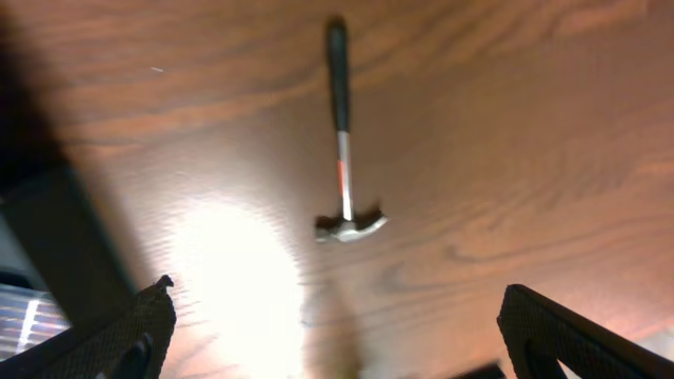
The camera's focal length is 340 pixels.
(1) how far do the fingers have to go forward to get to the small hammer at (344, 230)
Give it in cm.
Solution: 20.8 centimeters
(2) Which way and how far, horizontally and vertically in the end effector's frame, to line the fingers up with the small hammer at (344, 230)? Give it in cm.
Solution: right: 0.9 centimeters; down: 10.0 centimeters
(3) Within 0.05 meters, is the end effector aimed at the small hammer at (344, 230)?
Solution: no
